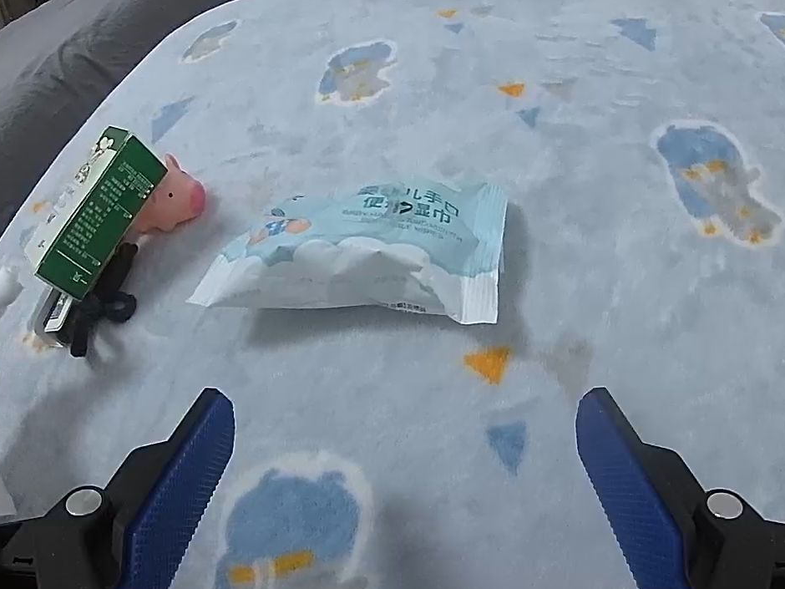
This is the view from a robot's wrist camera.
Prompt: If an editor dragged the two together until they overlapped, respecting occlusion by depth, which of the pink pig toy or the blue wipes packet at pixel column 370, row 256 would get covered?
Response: the pink pig toy

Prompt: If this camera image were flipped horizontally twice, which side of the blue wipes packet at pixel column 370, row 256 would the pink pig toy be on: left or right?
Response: left

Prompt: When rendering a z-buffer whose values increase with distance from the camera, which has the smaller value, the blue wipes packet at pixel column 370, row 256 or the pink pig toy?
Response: the blue wipes packet

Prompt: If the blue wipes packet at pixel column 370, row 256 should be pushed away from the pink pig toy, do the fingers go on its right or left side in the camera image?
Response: left

